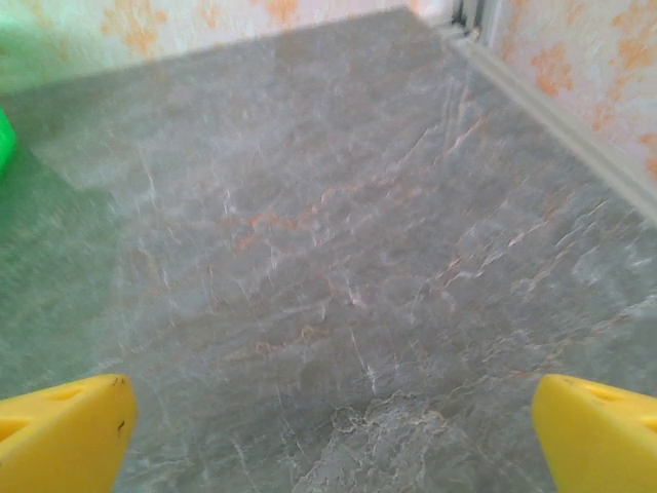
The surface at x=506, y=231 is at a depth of 0.221 m.
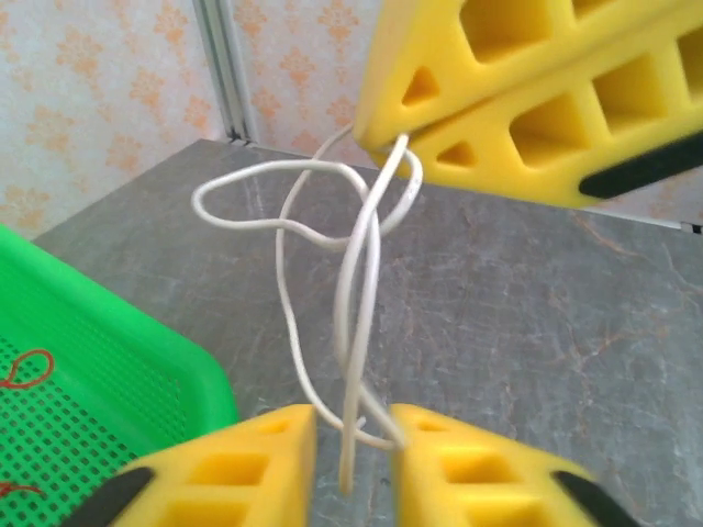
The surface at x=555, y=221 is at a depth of 0.458 m.
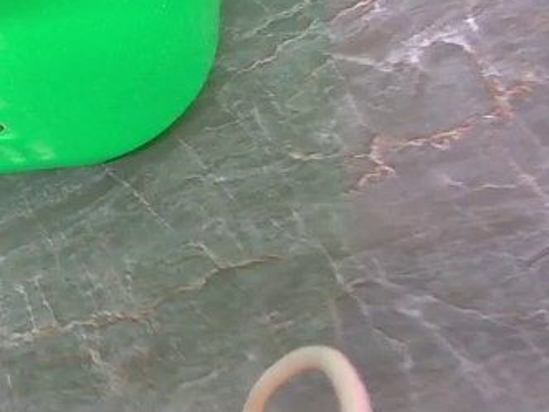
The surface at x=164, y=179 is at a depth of 0.152 m.
